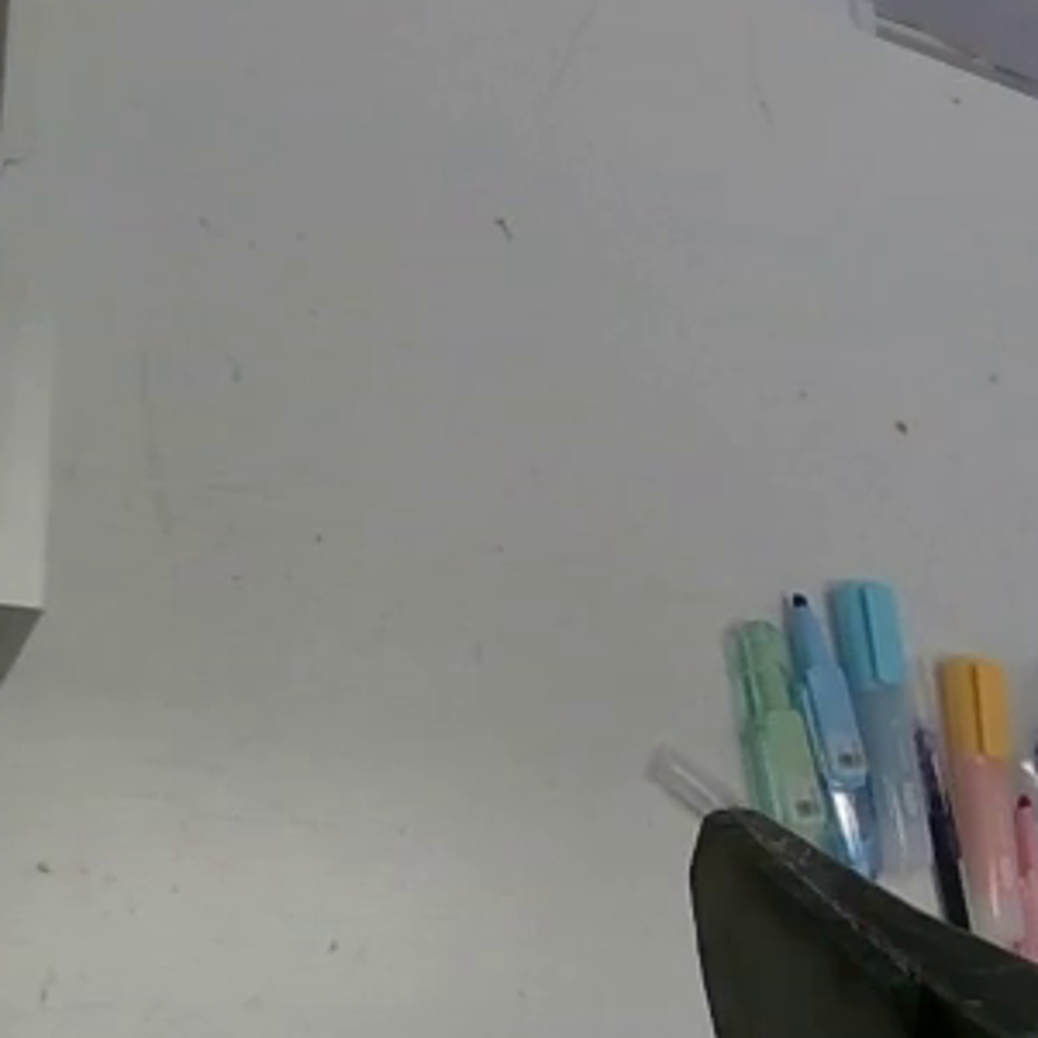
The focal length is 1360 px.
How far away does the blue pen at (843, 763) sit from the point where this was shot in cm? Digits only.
51.9
